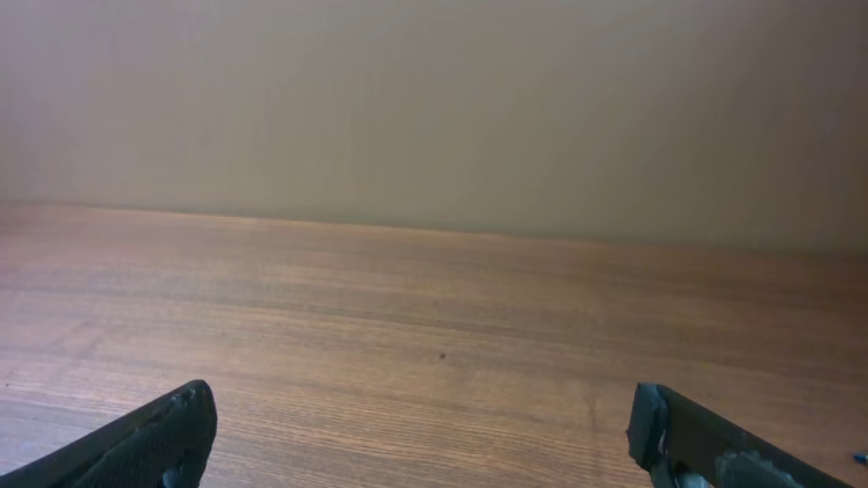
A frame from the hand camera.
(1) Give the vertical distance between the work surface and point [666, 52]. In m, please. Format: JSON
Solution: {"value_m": 0.241}
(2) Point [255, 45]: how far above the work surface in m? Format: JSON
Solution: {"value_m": 0.245}
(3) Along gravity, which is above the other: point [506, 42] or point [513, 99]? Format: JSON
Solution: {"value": "point [506, 42]"}
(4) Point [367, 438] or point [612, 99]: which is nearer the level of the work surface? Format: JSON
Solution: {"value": "point [367, 438]"}
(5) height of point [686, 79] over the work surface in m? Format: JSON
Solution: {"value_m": 0.211}
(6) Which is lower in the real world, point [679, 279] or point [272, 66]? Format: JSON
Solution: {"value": "point [679, 279]"}
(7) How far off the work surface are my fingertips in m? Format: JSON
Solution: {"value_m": 0.188}
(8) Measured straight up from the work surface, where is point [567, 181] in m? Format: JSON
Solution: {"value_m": 0.078}
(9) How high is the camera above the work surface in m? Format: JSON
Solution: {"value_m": 0.260}
